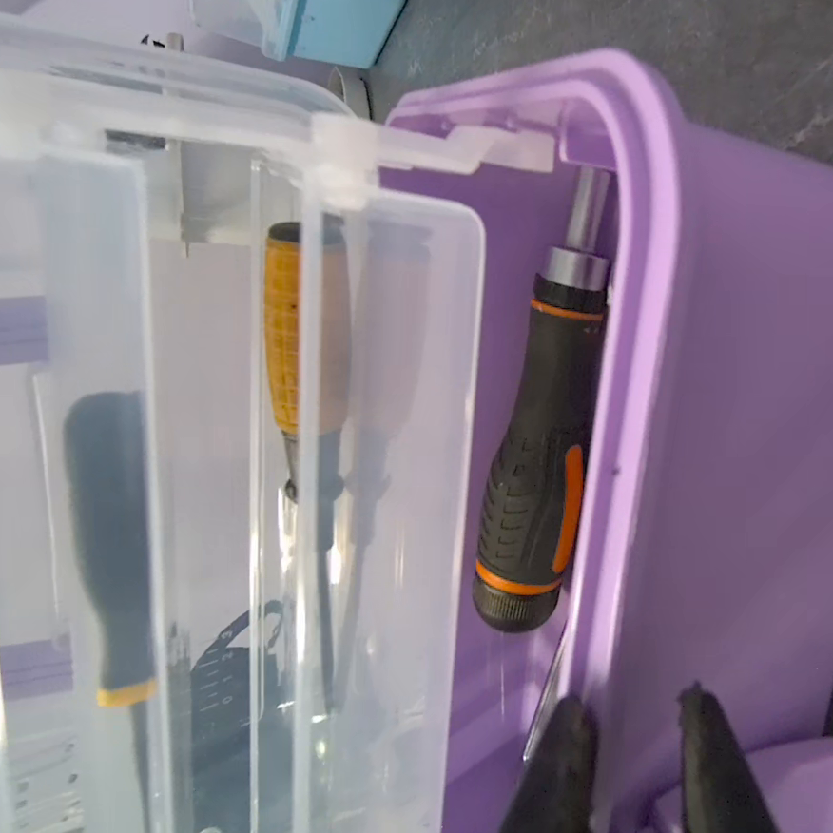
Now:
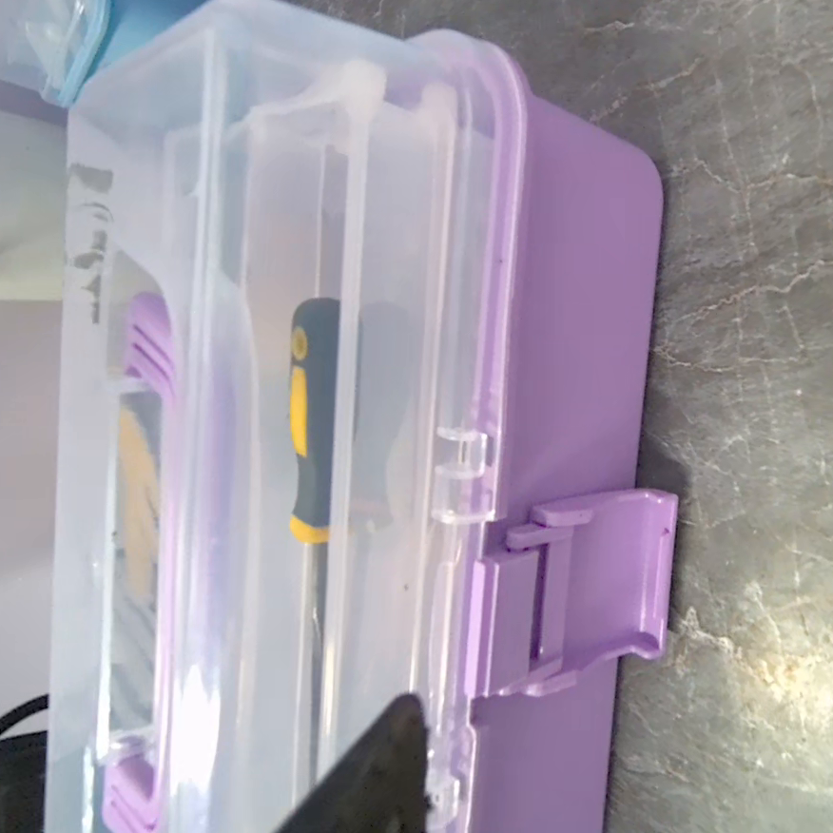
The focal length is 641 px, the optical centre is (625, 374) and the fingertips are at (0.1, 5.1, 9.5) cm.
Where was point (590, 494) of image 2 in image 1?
[764, 752]
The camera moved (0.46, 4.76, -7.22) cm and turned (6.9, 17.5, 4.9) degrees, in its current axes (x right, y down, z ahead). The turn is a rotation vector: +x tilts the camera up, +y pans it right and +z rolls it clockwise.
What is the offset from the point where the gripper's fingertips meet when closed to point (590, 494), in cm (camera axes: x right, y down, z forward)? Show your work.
Match in image 1: (764, 752)
Lens distortion: small
Corrected for the turn = (764, 752) rotated by (-6.9, -17.5, -4.9) degrees = (606, 846)
Disparity in y = 846 - 494 = 352 px
Pixels from centre = 846 - 374 = 472 px
Depth = (focal length * move down - pixels from centre * move ahead) / disparity = (641 * 4.76 - 472 * (-7.22)) / 352 = (3051.16 - (-3407.84)) / 352 = 6459 / 352 = 18.3 cm
Right of the camera ≈ -1.0 cm
Down from the camera ≈ 3.2 cm
Offset = (right, down, depth) - fingertips = (-1.0, 3.2, 18.3) - (0.1, 5.1, 9.5) = (-1.1, -1.9, 8.8) cm
Would closing now pinch that exact spot? no
